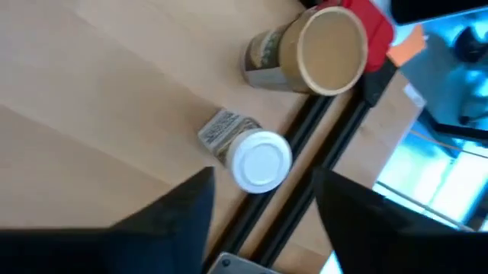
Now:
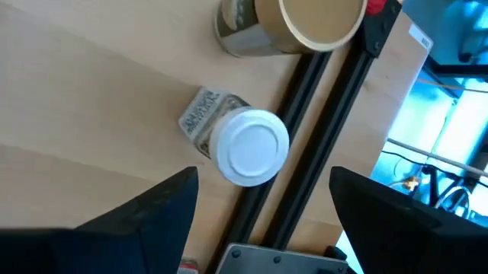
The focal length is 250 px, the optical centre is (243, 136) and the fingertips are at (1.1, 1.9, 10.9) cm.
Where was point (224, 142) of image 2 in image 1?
[240, 154]
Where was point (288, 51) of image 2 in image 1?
[299, 91]
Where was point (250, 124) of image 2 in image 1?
[262, 142]
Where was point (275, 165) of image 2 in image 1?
[277, 178]
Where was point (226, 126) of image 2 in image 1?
[244, 141]
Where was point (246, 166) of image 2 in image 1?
[254, 175]
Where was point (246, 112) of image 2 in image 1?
[261, 132]
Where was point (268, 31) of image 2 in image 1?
[285, 73]
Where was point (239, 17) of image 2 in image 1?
[264, 59]
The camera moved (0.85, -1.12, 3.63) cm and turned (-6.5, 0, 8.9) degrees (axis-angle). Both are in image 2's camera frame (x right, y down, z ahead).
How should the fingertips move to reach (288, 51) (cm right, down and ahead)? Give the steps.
Match in image 1: (299, 91)
Lens distortion: small
Corrected for the turn = (299, 91) rotated by (6.5, 0, -8.9) degrees = (291, 53)
Disparity in x = 291 − 288 = 3 px, too small to triangulate
Depth ≈ 15.6 cm
Right of the camera = (x − centre x) × depth / focal length = (288 − 243) × 15.6 / 250 = 2.8 cm
Down from the camera = (y − centre y) × depth / focal length = (51 − 136) × 15.6 / 250 = -5.3 cm
From the fingertips = (right, down, depth) − fingertips = (2.8, -5.3, 15.6) − (1.1, 1.9, 10.9) = (1.7, -7.2, 4.7) cm
Would closing now pinch that exact spot? no
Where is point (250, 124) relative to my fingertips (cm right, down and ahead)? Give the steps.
Match in image 1: (262, 142)
Lens distortion: small
Corrected for the turn = (262, 142) rotated by (6.5, 0, -8.9) degrees = (261, 111)
Disparity in y = 111 − 124 = -13 px
Pixels from centre = 111 − 136 = -25 px
Depth = (focal length × move down − pixels from centre × move ahead) / disparity = (250 × (-1.12) − (-25) × 3.63) / (-13) = (-280 − (-90.75)) / (-13) = -189.25 / (-13) = 14.6 cm
Right of the camera = (x − centre x) × depth / focal length = (250 − 243) × 14.6 / 250 = 0.4 cm
Down from the camera = (y − centre y) × depth / focal length = (124 − 136) × 14.6 / 250 = -0.7 cm
From the fingertips = (right, down, depth) − fingertips = (0.4, -0.7, 14.6) − (1.1, 1.9, 10.9) = (-0.7, -2.6, 3.7) cm
Would closing now pinch that exact spot? no
